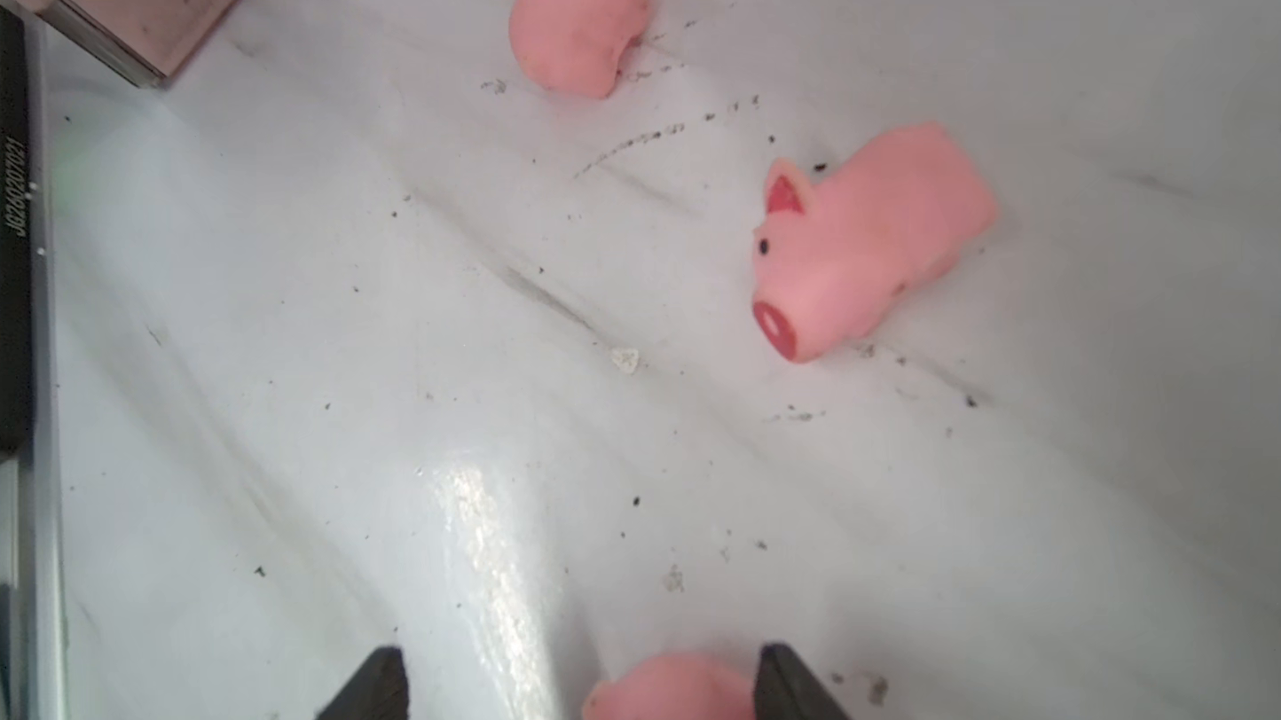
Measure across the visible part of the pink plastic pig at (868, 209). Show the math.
Physical span ≈ 4.4 cm
Edge pixels: (753, 301), (954, 142)
Apparent span = √((954 - 753)² + (301 - 142)²) = 256 px
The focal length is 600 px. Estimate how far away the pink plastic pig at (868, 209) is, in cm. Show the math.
Depth = focal length · physical span / apparent span = 600 · 4.4 / 256 = 10.3 cm
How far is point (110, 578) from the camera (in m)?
0.17
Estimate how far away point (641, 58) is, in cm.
16.1
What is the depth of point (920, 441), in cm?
11.7
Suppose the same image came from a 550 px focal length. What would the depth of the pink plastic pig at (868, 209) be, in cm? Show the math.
Depth = focal length · physical span / apparent span = 550 · 4.4 / 256 = 9.5 cm
